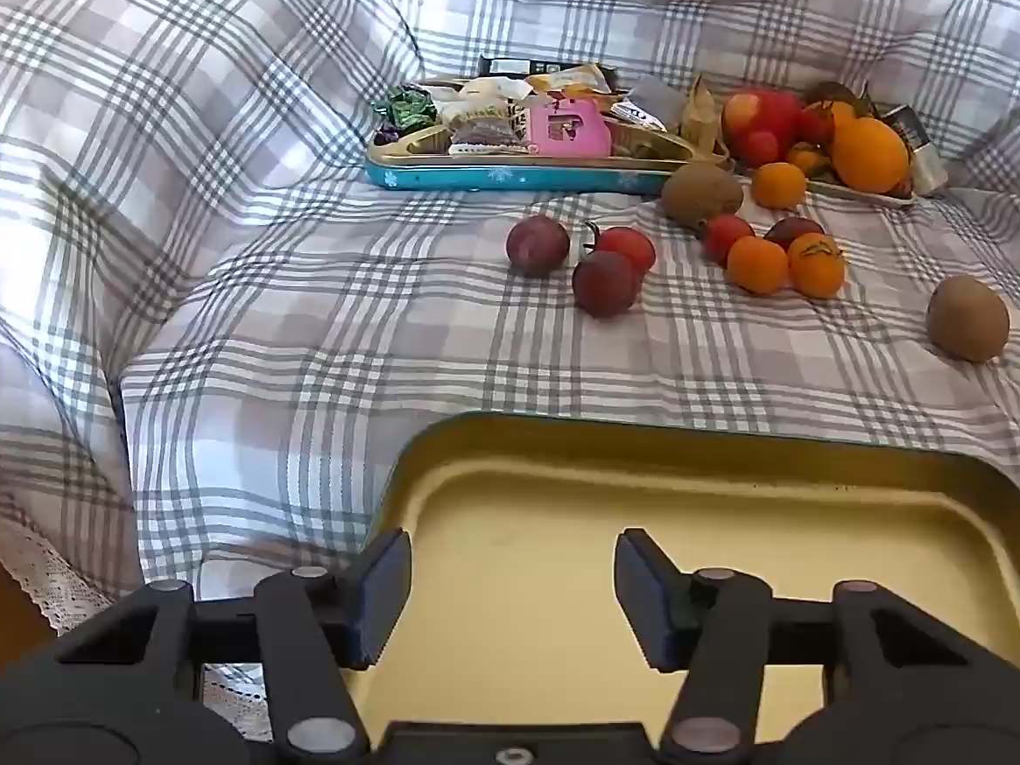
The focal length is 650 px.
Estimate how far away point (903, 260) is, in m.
0.436
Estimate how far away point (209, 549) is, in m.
0.313
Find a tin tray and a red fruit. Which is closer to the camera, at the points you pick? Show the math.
Tin tray: at (512, 508), depth ≈ 29.1 cm
Red fruit: at (537, 244), depth ≈ 38.9 cm
Depths: 29.1 < 38.9
Closer to the camera: tin tray
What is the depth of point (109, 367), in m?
0.362
